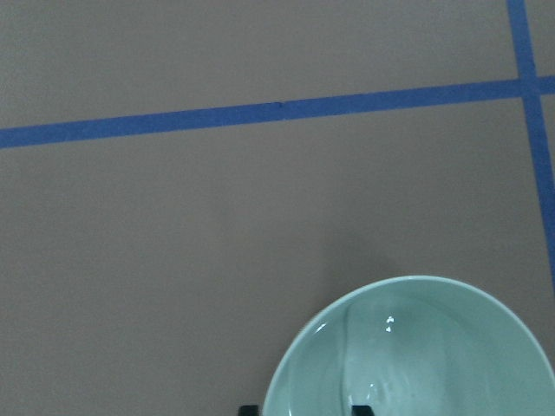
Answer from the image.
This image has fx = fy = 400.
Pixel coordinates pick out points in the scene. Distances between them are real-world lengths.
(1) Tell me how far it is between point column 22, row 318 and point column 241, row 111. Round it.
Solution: 15 cm.
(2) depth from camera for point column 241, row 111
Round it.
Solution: 21 cm.
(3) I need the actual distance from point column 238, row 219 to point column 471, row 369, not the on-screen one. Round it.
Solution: 14 cm.
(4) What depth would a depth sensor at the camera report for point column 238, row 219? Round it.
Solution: 21 cm.
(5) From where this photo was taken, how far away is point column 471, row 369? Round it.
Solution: 20 cm.
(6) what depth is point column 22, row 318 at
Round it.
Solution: 20 cm.
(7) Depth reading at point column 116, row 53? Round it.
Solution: 21 cm.
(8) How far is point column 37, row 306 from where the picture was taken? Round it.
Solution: 20 cm.
